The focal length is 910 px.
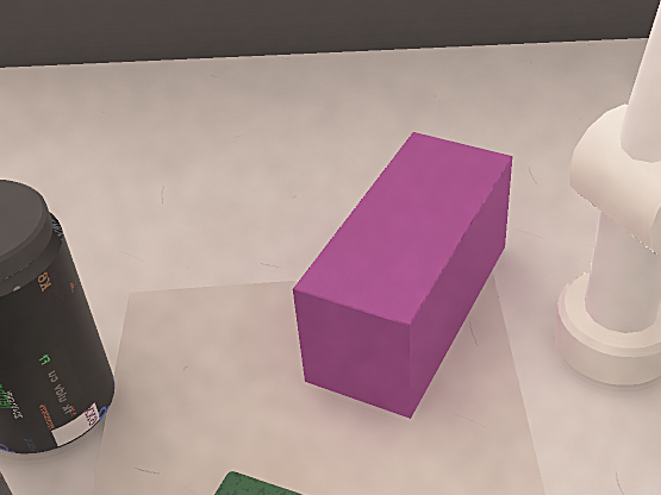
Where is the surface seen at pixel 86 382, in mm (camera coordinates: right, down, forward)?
(-145, 81, 558)

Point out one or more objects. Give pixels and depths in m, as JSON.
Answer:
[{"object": "box", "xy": [404, 273], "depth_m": 0.546}, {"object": "jar", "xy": [6, 313], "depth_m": 0.493}]

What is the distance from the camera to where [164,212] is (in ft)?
2.442

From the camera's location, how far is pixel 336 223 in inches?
28.37

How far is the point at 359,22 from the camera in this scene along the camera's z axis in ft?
2.946

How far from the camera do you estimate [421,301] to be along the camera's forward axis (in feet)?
1.731

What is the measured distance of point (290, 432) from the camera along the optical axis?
1.873ft

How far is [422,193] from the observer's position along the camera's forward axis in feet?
1.978

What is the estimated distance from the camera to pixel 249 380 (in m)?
0.605

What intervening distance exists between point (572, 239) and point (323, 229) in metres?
0.193

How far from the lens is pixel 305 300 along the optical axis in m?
0.545

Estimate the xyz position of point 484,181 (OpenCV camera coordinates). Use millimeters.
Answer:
(103, -44, 608)
